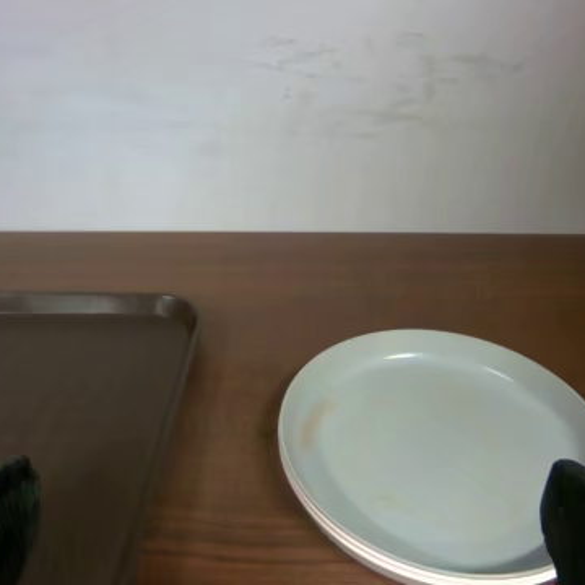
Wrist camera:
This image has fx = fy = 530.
[INFO] TCP approach offset of the plate at pixel column 431, row 423 (centimeters): 20.2
[INFO] the plate at pixel column 431, row 423 side-to-side offset from the fingertips (centimeters; use signs: + is right): 9.1
